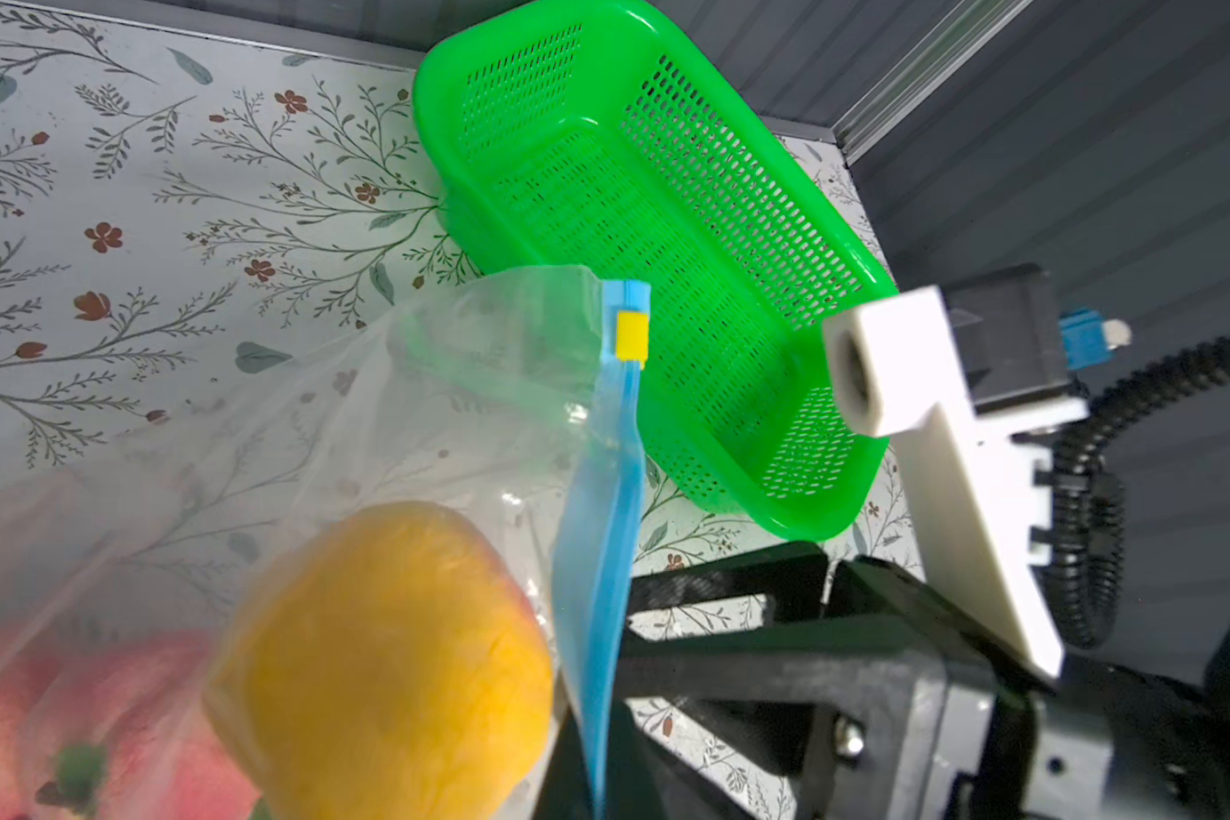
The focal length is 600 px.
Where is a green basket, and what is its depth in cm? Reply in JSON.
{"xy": [607, 161], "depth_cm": 52.1}
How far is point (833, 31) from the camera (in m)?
0.615
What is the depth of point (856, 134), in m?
0.758
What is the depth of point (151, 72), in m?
0.367
